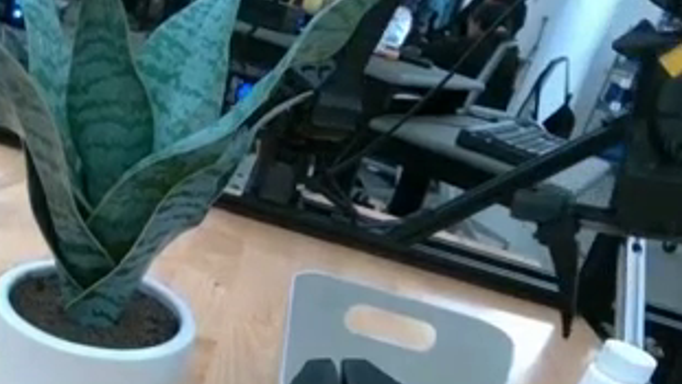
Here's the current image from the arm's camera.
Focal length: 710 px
The spot at pixel 185,60 appears at a camera distance of 31.8 cm.
The camera's distance to the spot at pixel 654,88 is greater than its distance to the spot at pixel 64,266 by 19.1 cm.
The z-distance from the camera to the spot at pixel 536,354 is 64.7 cm.
Comparing how far the spot at pixel 544,270 and the spot at pixel 323,251 are from the camera, the nearer is the spot at pixel 323,251.
The distance from the camera to the spot at pixel 316,141 is 76.3 cm.
